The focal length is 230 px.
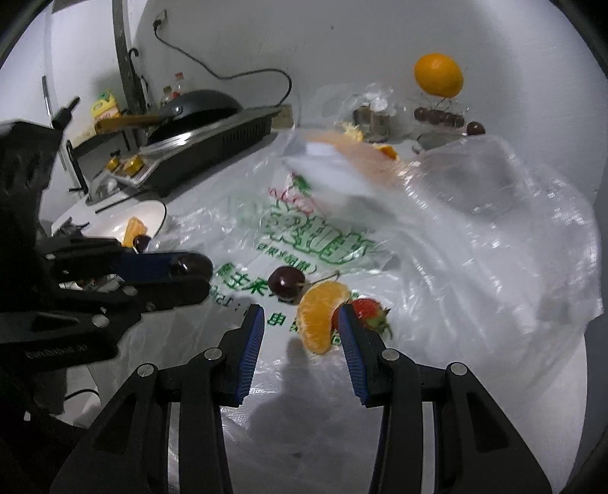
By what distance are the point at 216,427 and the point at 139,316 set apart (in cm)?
7.6

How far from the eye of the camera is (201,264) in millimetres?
136

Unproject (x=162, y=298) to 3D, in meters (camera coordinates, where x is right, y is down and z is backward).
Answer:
(-0.072, 0.026, -0.105)

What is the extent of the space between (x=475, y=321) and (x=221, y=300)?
0.193 meters

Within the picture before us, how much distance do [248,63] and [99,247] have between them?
718 mm

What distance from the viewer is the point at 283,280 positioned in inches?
6.98

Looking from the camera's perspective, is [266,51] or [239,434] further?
[266,51]

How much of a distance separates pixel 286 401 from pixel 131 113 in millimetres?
1328

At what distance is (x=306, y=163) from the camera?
0.598 feet

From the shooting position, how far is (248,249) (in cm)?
23.6

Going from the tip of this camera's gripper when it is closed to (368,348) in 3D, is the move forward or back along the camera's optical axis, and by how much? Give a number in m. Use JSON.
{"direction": "back", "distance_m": 0.046}

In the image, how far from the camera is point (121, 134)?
900 mm

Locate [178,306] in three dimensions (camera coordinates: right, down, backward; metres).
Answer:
(-0.069, 0.033, -0.118)

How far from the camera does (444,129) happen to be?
328 mm

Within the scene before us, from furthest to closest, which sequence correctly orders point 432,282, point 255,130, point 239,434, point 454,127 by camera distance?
point 255,130 → point 454,127 → point 432,282 → point 239,434

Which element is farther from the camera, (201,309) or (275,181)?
(275,181)

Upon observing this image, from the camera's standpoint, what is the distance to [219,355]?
7.5 centimetres

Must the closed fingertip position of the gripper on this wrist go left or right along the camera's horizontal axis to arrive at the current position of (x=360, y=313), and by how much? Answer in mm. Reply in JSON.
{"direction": "right", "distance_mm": 36}

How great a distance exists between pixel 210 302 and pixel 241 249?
6.6cm

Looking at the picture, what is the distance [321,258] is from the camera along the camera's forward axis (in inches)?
8.04

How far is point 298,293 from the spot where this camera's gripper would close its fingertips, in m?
0.053

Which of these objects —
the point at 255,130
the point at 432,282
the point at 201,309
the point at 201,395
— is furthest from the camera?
the point at 255,130

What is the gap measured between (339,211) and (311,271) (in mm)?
58

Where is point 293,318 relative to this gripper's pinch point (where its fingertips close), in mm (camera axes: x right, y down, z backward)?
(-6, 17, -44)

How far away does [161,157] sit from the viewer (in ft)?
1.055

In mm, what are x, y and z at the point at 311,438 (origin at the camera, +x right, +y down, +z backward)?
(6, 112, -104)

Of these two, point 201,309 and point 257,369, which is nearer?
point 257,369
